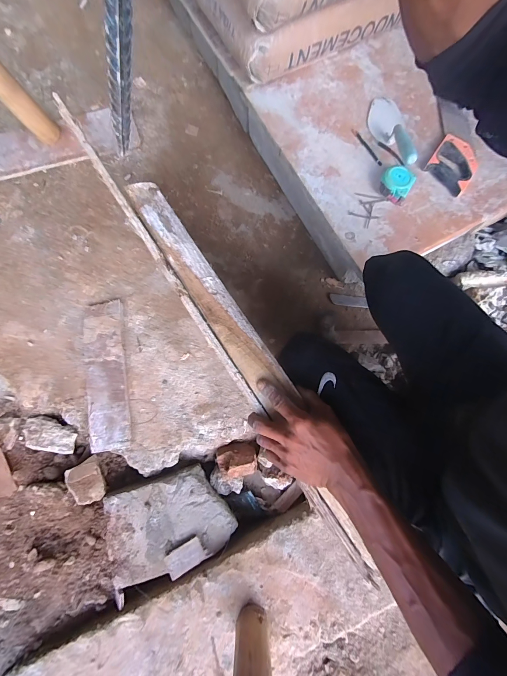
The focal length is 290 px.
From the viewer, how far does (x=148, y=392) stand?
0.758 metres

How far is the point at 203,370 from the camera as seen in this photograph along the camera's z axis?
0.770m

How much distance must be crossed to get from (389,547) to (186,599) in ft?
1.800

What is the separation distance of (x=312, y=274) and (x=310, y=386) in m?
0.488

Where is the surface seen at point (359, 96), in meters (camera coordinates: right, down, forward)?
(0.298, -0.682, 0.812)

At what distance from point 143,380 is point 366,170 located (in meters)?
0.801

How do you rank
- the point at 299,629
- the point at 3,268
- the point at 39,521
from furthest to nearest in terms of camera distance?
the point at 3,268, the point at 39,521, the point at 299,629

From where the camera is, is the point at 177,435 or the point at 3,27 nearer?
the point at 177,435

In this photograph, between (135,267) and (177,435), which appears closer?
(177,435)

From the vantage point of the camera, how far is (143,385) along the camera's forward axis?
2.500ft

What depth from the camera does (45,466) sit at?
75.0cm

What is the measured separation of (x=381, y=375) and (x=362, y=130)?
660 millimetres

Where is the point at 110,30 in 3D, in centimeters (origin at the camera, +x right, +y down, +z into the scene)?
(-11.5, -24.6, 23.1)

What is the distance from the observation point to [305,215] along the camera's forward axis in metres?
0.817

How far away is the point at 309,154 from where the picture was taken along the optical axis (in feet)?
2.449

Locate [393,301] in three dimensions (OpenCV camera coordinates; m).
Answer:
(0.256, -0.066, 0.526)

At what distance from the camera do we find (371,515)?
33.7 cm

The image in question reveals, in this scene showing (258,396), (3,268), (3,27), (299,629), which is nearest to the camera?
(258,396)

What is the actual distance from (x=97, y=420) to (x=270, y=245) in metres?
0.666

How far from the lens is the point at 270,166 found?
2.863 feet

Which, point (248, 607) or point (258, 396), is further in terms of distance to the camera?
point (248, 607)

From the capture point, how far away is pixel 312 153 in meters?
0.748

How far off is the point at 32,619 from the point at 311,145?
1332 millimetres
